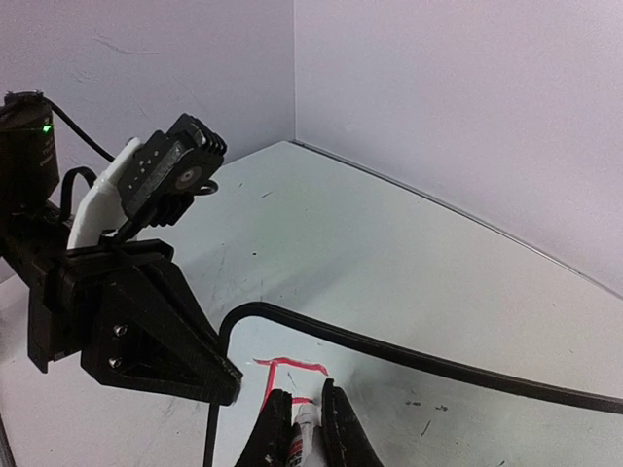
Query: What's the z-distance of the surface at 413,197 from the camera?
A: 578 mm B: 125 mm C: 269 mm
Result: A: 578 mm
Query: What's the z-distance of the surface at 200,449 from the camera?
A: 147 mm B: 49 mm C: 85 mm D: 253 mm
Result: D: 253 mm
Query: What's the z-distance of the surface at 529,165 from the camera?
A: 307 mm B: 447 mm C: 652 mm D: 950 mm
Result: B: 447 mm
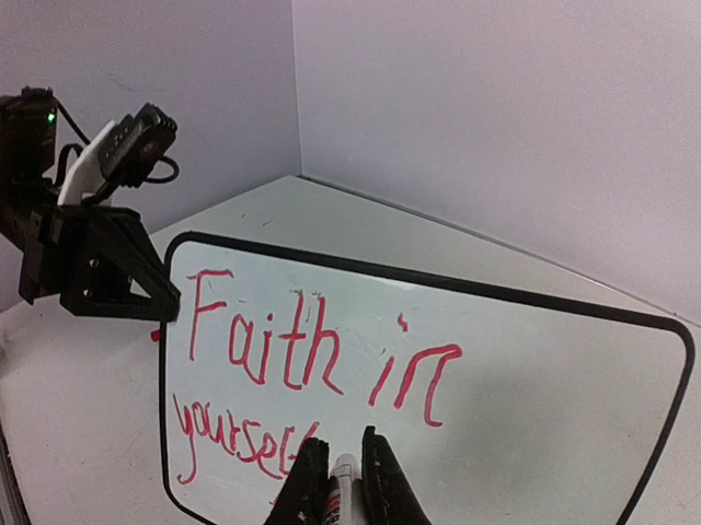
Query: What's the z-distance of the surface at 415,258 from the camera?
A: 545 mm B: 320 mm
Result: A: 545 mm
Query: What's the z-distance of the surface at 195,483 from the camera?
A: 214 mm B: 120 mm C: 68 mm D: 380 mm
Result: A: 214 mm
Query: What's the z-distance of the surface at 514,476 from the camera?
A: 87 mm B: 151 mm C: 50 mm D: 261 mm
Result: B: 151 mm
